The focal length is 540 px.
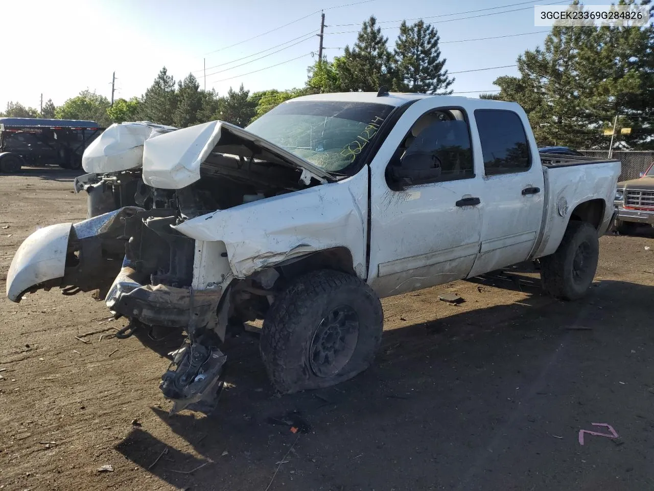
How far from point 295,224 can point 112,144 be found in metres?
1.68

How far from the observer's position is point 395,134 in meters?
4.05

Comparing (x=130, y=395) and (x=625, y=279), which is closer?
(x=130, y=395)

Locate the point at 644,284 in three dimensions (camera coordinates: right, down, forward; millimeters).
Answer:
(4300, 523, 7340)

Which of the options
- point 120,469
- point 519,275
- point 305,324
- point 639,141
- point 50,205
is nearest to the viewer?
point 120,469

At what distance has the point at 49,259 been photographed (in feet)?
11.7

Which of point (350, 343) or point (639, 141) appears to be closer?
point (350, 343)

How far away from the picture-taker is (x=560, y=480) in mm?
2971

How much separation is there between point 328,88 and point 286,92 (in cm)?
1483

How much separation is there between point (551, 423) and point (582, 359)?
1.34 m

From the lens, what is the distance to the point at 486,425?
353 centimetres

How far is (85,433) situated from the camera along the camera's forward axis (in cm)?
327

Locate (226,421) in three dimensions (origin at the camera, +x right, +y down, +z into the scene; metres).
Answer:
(-0.64, 1.12, 3.46)

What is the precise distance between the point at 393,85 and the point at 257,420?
38.6 m

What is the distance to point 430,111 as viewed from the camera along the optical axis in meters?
4.37

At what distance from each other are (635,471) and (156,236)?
3.18 meters

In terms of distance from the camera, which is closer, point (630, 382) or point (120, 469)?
point (120, 469)

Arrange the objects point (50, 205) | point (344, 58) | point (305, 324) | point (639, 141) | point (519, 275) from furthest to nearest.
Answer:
point (344, 58), point (639, 141), point (50, 205), point (519, 275), point (305, 324)

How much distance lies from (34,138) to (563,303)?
2726 cm

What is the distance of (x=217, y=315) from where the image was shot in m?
3.48

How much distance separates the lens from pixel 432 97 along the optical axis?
446 cm

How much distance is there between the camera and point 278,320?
11.6 feet

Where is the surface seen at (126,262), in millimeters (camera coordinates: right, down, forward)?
(-1335, 111, 3604)
